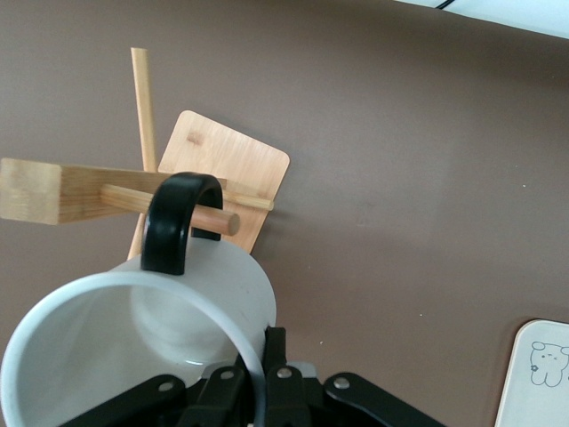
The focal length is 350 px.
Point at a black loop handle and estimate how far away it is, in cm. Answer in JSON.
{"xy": [184, 190], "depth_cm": 12.5}
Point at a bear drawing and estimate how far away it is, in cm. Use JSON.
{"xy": [549, 358], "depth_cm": 48.1}
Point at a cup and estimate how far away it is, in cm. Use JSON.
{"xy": [200, 304], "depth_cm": 11.6}
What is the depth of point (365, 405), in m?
0.098
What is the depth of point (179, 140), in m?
0.457
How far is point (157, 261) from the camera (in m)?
0.120
